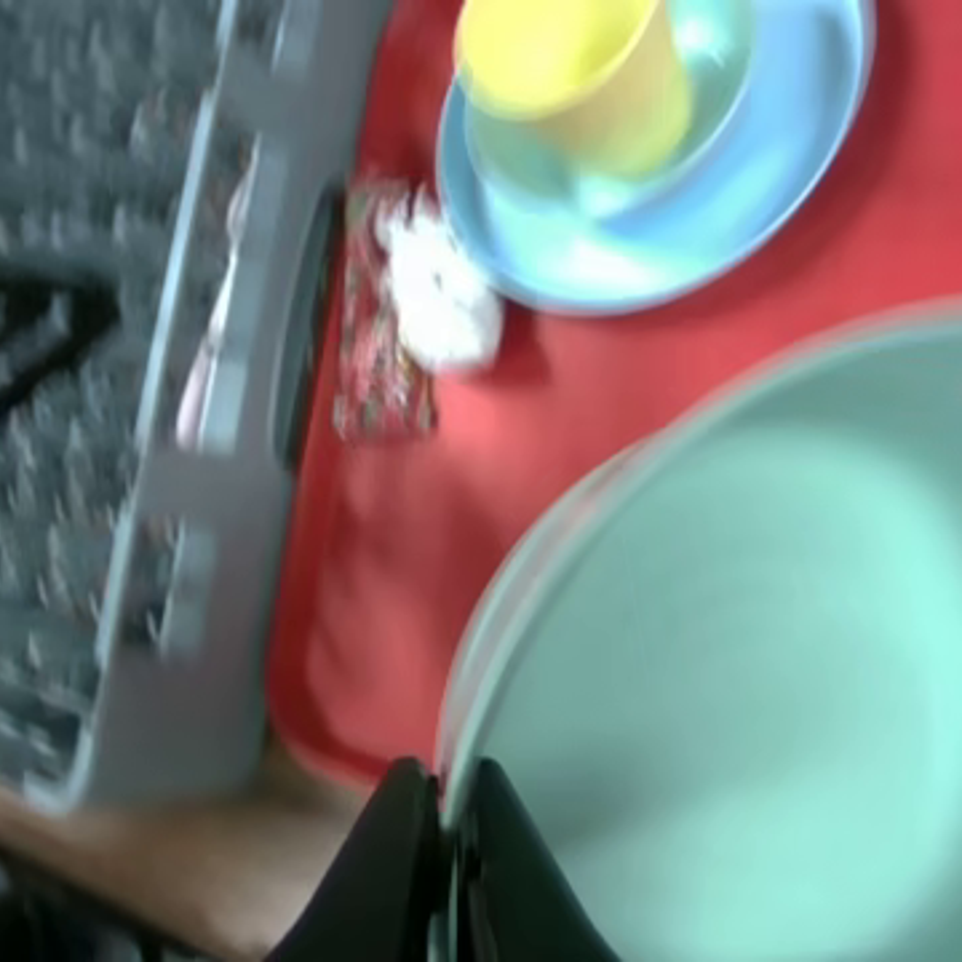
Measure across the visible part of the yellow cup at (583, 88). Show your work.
Real size ≈ 8.0 cm
Edge pixels: (466, 88), (688, 88)
Size in pixels = 688 − 466 = 222 px
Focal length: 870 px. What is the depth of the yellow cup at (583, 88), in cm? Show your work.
Distance = focal length × real size ÷ size in pixels = 870 × 8.0 ÷ 222 = 31.4 cm
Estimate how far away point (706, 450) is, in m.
0.123
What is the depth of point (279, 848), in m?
0.421
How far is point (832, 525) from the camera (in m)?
0.128
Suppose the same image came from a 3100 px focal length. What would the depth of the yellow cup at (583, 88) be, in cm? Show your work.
Distance = focal length × real size ÷ size in pixels = 3100 × 8.0 ÷ 222 = 111.7 cm
